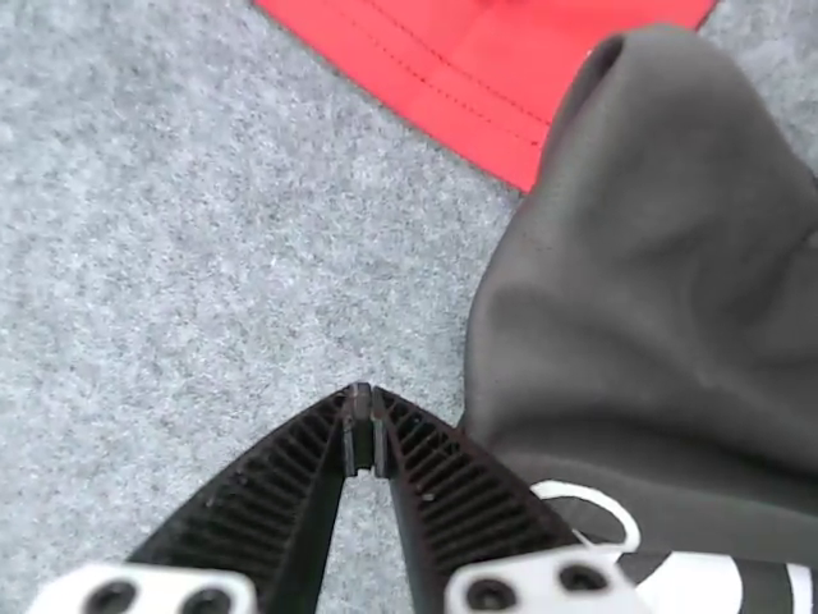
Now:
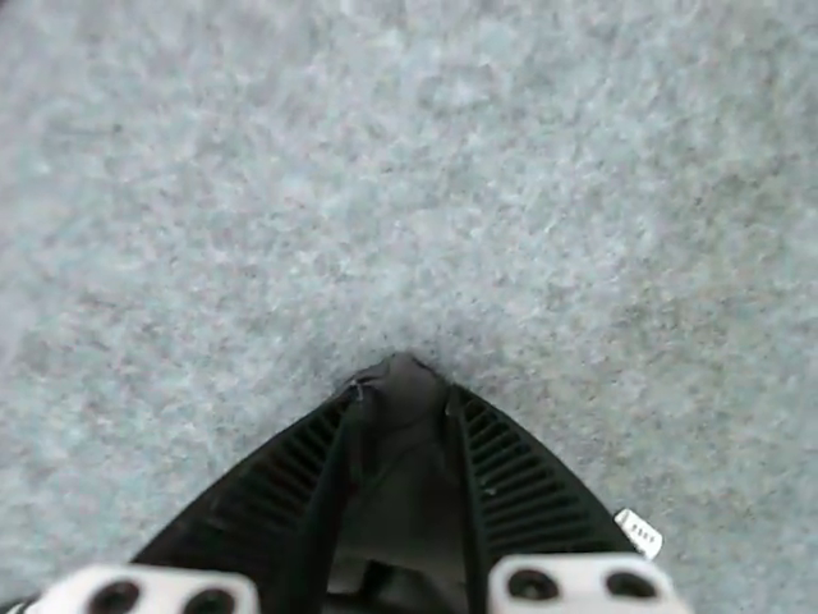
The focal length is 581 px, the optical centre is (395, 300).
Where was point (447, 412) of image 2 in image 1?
on the gripper
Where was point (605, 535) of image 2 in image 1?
on the gripper
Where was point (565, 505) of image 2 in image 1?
on the gripper
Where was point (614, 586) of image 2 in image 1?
on the gripper
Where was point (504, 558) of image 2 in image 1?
on the gripper
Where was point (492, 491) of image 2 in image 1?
on the gripper
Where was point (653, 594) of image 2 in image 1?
on the gripper
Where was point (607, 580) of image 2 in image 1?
on the gripper
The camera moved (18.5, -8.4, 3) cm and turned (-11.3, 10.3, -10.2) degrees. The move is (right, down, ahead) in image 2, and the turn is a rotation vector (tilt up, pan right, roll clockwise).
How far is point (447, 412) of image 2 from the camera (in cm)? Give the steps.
In image 1: it moves with the camera, so can't triangulate
Estimated depth ≈ 11.4 cm
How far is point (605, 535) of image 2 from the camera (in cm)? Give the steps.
In image 1: it moves with the camera, so can't triangulate
Estimated depth ≈ 8.3 cm
